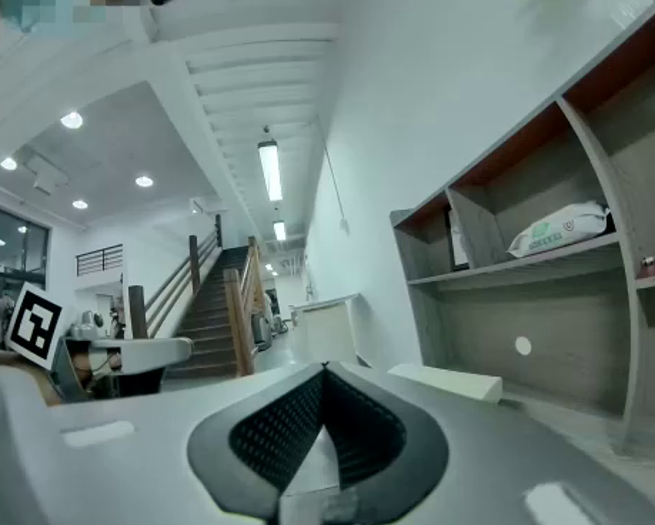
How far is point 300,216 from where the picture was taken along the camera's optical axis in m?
4.684

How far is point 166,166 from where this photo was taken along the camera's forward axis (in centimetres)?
258.1

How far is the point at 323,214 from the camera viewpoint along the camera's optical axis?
2629mm

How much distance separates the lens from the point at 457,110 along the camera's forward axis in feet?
1.611

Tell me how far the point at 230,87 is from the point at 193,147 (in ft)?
2.323

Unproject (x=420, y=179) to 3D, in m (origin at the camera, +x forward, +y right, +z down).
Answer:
(0.751, 0.353, -0.317)

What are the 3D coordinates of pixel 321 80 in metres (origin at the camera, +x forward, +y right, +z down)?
(1.589, -0.050, -1.639)

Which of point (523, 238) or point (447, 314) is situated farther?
point (447, 314)

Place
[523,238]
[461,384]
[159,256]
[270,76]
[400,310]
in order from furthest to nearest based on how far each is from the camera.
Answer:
[159,256] > [270,76] > [400,310] > [461,384] > [523,238]

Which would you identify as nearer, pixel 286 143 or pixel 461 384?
pixel 461 384

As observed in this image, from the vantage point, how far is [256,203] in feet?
12.407

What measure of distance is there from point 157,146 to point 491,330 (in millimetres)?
3596

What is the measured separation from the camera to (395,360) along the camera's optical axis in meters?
1.245

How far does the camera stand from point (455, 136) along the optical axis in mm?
529

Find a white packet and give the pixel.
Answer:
[558,231]

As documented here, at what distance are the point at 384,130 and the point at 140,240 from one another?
385.0 cm

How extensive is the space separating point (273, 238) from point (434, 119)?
5.044 meters

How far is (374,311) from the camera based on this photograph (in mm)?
1492
